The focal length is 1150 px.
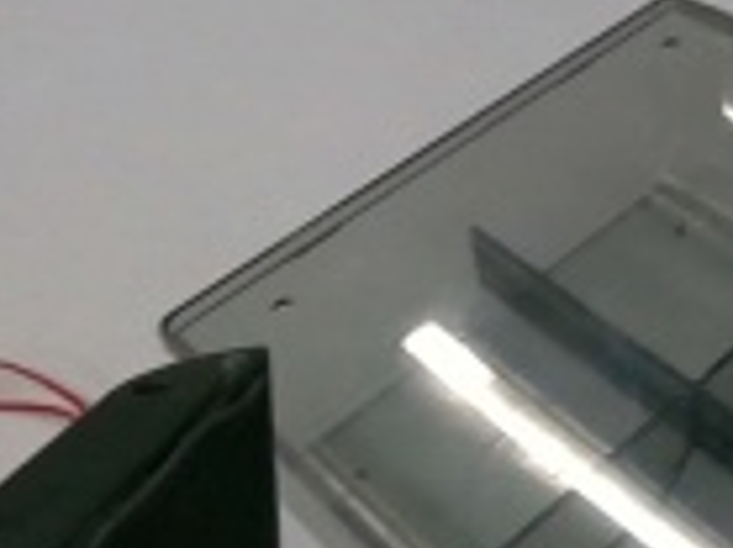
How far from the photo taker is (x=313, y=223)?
0.274 metres

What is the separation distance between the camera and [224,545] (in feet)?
0.277

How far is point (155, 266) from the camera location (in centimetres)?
28.2

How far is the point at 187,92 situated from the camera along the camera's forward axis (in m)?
0.329

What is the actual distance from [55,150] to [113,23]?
5.8cm

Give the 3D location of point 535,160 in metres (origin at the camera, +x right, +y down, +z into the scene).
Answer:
(0.041, -0.027, 0.277)

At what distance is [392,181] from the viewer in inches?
11.13

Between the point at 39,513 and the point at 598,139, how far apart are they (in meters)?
0.223

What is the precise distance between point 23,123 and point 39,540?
11.02 inches

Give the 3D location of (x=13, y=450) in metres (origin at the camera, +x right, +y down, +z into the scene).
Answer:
(-0.070, 0.036, 0.252)

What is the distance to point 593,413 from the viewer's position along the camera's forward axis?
0.222 metres

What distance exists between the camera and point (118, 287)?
280 millimetres

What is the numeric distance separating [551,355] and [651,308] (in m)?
0.024

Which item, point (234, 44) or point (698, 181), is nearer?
point (698, 181)

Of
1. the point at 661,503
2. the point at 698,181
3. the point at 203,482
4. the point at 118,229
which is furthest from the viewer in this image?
the point at 118,229

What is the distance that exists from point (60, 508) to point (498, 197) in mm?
206

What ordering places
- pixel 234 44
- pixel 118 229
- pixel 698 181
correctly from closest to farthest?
pixel 698 181 < pixel 118 229 < pixel 234 44

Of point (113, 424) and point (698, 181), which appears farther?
point (698, 181)

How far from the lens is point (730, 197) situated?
25.3 centimetres

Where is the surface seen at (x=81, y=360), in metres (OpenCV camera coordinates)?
(-0.060, 0.019, 0.266)

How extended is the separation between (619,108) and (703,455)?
0.354 ft

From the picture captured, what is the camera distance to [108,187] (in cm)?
30.7
